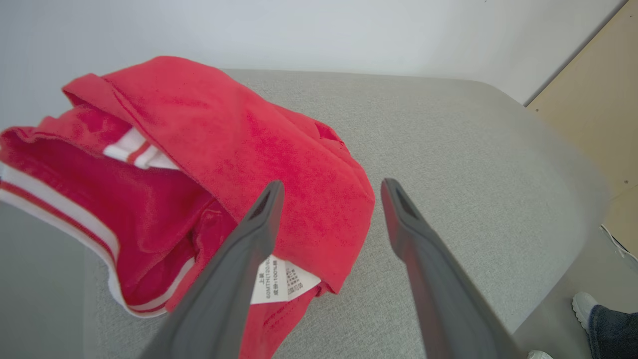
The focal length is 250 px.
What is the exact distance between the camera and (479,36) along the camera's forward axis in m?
0.616

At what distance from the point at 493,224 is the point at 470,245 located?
5.8cm

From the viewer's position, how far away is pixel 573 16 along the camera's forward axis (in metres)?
0.645

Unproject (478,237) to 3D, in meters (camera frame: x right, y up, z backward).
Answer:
(0.186, -0.070, -0.286)

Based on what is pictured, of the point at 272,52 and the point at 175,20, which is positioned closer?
the point at 175,20

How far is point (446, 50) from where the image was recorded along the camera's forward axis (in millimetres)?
620

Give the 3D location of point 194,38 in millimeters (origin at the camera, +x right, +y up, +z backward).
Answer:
(-225, 249, -427)

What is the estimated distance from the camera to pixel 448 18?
546 mm

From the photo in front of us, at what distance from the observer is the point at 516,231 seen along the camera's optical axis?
12.11 inches

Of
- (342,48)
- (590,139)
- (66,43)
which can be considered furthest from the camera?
(590,139)

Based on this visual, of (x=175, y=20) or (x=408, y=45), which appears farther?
(x=408, y=45)

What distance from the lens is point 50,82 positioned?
0.403 metres

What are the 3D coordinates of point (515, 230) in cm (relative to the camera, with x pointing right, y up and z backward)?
(25.0, -6.7, -30.8)

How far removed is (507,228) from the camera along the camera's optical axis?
307 millimetres

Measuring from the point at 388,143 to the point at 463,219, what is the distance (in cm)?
13.5

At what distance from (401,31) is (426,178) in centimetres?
39.8

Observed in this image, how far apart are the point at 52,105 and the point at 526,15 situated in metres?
1.090

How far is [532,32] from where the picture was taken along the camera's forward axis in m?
0.657

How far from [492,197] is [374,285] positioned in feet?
0.800

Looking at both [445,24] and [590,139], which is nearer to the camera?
[445,24]

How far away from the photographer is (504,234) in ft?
0.983

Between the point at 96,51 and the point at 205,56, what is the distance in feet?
0.572

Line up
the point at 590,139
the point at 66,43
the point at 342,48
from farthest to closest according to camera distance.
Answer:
1. the point at 590,139
2. the point at 342,48
3. the point at 66,43
